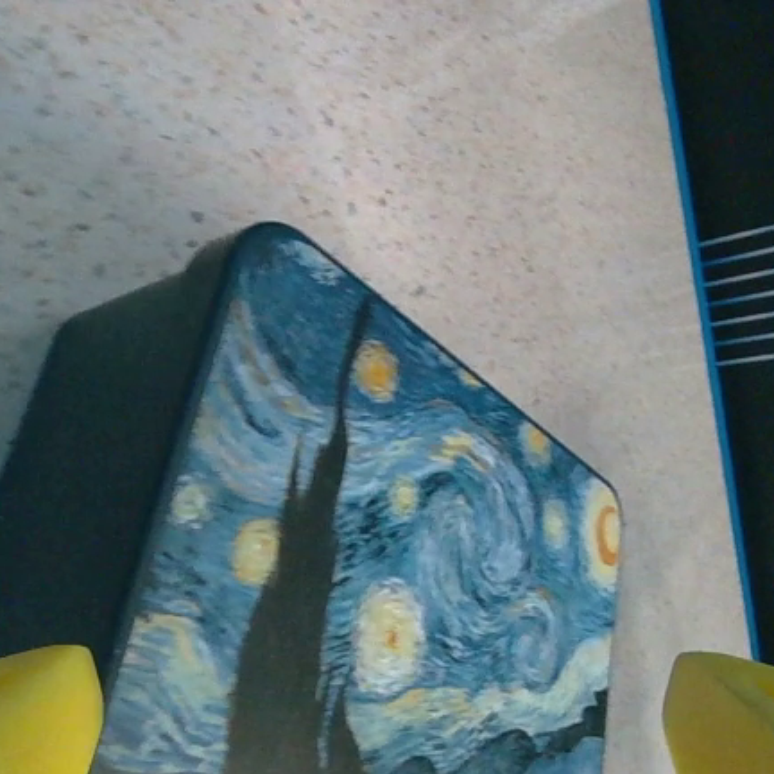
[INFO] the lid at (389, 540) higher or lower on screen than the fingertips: higher
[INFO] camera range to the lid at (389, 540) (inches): 5.7
